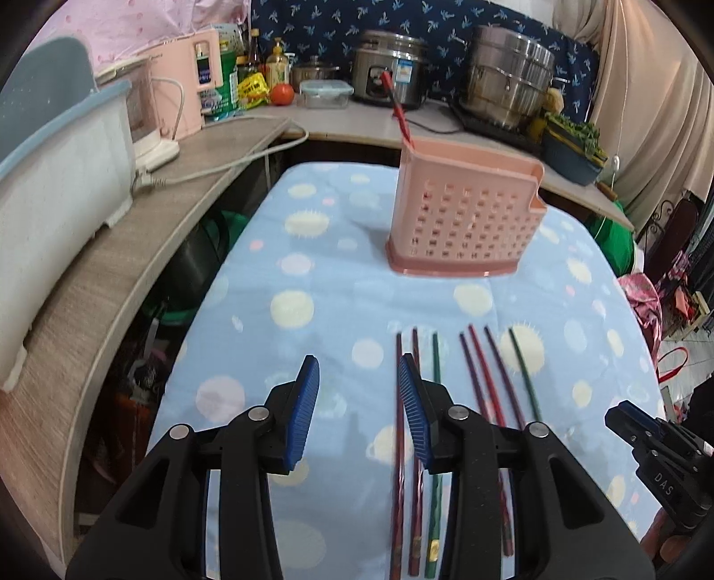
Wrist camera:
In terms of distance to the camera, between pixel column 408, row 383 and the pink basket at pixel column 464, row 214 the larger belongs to the pink basket at pixel column 464, row 214.
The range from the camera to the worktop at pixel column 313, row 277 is 0.31m.
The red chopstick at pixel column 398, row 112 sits 0.23m from the camera.
